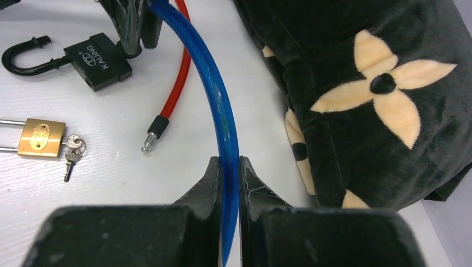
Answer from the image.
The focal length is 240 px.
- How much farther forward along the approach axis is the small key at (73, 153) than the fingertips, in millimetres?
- 58 mm
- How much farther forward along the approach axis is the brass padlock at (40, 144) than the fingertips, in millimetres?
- 55 mm
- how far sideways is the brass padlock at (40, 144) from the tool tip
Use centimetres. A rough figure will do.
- 18 cm to the left
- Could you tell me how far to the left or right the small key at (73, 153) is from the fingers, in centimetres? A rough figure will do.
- 16 cm to the left
